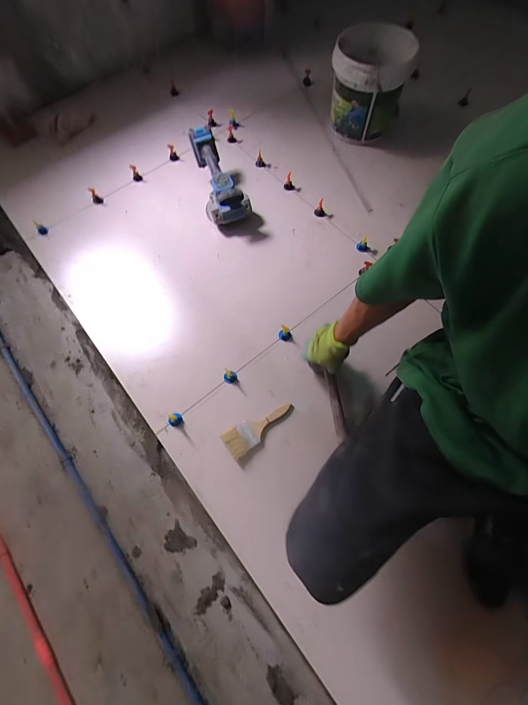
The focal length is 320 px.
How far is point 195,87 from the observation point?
1321 millimetres

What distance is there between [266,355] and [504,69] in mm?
1170

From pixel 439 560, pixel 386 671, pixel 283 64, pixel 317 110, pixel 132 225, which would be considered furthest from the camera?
pixel 283 64

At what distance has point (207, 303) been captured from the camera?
0.90 meters

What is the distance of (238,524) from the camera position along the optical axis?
70.8 cm

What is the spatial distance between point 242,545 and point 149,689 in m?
0.30

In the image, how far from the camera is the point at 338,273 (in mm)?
923

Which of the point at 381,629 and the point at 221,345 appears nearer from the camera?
the point at 381,629

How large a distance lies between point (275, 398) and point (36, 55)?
4.524 feet

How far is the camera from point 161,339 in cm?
86.8

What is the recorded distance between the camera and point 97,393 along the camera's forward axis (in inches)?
33.82

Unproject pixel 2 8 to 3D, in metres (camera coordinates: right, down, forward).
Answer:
(-0.888, -1.168, 1.099)

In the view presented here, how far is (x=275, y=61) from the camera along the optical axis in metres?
1.47

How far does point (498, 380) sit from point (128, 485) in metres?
0.77

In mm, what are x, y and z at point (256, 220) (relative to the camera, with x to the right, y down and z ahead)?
(-23, -408, 1001)

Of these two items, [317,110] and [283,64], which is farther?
[283,64]

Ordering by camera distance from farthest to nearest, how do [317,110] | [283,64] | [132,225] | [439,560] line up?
[283,64], [317,110], [132,225], [439,560]

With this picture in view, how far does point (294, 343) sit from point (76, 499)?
0.65 metres

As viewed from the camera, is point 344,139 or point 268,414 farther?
point 344,139

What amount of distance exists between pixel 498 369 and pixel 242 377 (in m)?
0.61

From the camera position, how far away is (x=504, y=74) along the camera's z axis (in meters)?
1.01

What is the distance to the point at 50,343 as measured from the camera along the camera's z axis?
2.975 feet

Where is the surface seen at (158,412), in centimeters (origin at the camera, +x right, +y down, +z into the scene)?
(-25.8, 14.7, 79.3)
